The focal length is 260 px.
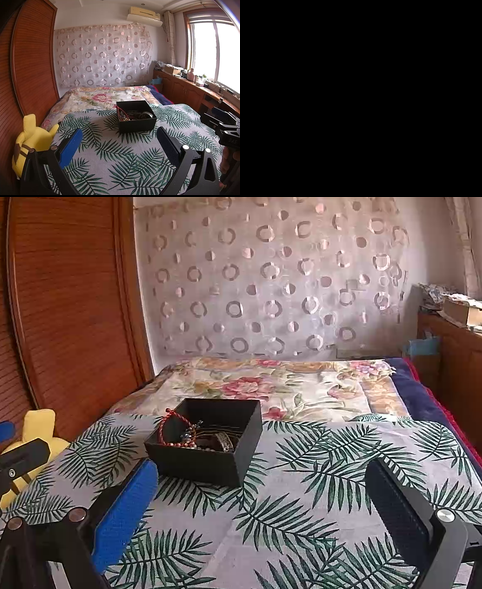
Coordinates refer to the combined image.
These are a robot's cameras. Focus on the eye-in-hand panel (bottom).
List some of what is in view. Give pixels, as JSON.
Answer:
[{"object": "red cord bracelet", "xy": [169, 427]}]

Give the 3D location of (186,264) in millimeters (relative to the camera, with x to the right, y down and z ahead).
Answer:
(-496, -1122, 2024)

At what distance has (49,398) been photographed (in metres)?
0.822

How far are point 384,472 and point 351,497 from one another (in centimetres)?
20.6

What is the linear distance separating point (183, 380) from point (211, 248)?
128.2 centimetres

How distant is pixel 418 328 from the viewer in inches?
69.02

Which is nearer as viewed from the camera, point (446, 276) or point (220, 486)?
point (220, 486)

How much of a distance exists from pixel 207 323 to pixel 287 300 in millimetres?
722

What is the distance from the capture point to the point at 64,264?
0.824m

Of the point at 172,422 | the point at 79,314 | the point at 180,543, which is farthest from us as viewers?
the point at 79,314

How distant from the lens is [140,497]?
92 millimetres

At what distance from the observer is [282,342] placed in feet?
7.090

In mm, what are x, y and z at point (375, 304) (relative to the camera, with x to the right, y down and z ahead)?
(1095, -727, 1809)

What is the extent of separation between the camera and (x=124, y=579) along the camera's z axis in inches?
7.40

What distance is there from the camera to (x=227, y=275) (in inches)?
78.85

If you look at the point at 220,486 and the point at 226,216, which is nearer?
the point at 220,486

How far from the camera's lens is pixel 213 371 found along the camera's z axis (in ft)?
4.832

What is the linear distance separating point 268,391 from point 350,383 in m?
0.404
